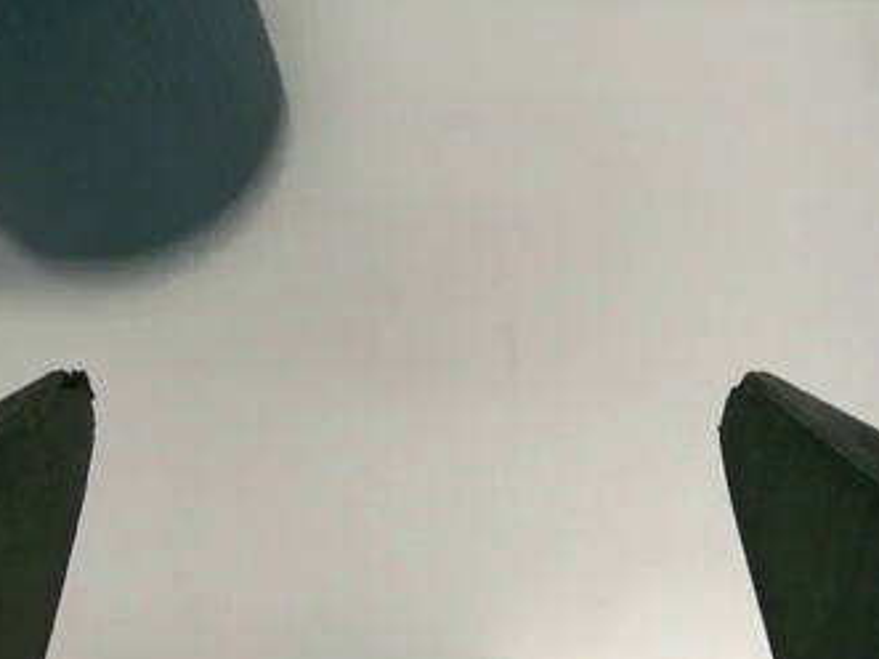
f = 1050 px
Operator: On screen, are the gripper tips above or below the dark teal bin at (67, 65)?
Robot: In the image, the gripper tips are below the dark teal bin at (67, 65).
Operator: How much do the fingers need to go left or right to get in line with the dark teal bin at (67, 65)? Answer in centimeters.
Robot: That's 11.9 centimeters to the left.
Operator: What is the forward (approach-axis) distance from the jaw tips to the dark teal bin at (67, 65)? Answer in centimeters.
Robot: 20.3 centimeters more.
